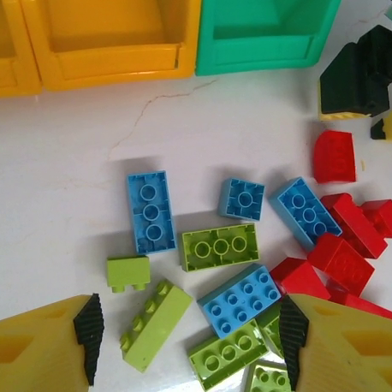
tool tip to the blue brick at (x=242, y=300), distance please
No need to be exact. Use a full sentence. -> The separation between the fingertips and the blue brick at (x=242, y=300) measures 199 mm.
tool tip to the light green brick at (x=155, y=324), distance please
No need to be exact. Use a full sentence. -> The separation between the fingertips and the light green brick at (x=155, y=324) measures 170 mm.
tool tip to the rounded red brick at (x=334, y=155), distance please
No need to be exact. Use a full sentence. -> The separation between the fingertips and the rounded red brick at (x=334, y=155) measures 263 mm.
